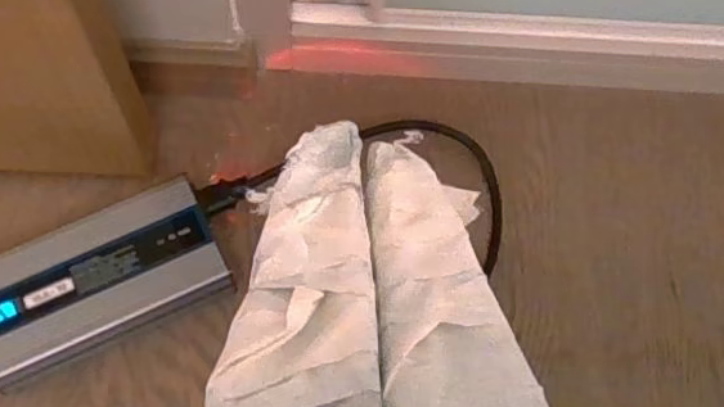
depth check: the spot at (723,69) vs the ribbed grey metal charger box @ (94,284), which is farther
Looking at the spot at (723,69) and the ribbed grey metal charger box @ (94,284), the one further back is the spot at (723,69).
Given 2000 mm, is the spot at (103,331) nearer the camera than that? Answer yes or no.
Yes.
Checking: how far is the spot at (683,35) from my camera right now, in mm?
The distance between the lens and the spot at (683,35) is 810 mm.
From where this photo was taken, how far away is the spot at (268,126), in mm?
The distance from the camera to the spot at (268,126) is 829 mm.
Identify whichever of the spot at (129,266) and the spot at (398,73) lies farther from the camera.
Comparing how far the spot at (129,266) and the spot at (398,73) are from the camera, the farther is the spot at (398,73).
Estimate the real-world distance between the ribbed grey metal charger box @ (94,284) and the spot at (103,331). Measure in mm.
Between the ribbed grey metal charger box @ (94,284) and the spot at (103,331), the distance is 42 mm.
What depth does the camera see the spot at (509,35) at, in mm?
Relative to the camera, the spot at (509,35) sits at a depth of 806 mm.
